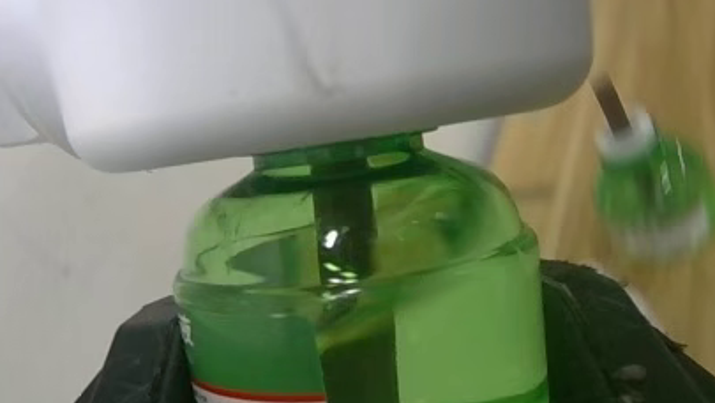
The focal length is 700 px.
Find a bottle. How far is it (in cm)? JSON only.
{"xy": [361, 297], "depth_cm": 6.8}
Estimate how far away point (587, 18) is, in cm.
6.5
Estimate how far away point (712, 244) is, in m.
0.292
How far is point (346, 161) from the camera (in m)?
0.069
